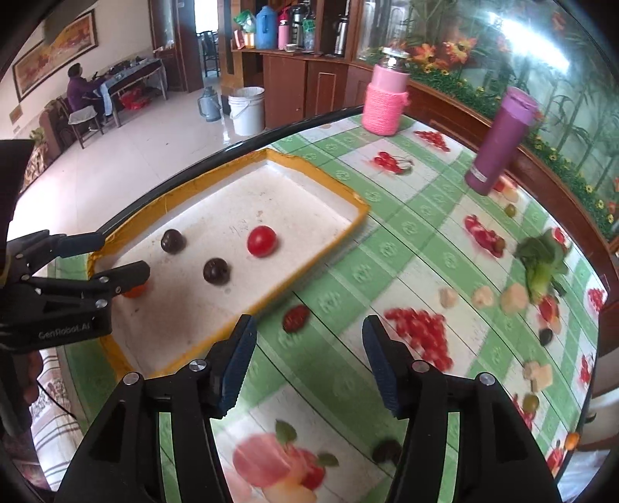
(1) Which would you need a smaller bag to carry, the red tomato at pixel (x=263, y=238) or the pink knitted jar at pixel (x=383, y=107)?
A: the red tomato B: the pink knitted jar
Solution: A
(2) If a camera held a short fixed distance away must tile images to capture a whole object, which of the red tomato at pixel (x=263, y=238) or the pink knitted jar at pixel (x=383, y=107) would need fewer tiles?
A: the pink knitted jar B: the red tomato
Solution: B
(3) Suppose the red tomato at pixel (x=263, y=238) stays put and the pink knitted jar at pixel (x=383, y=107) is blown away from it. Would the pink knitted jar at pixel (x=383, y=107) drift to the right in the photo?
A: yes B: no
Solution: A
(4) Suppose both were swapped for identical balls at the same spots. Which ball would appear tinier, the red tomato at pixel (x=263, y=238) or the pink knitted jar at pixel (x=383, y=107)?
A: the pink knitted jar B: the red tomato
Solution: A
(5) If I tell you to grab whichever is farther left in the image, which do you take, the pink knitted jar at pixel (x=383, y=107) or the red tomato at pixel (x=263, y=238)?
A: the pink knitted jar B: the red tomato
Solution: B
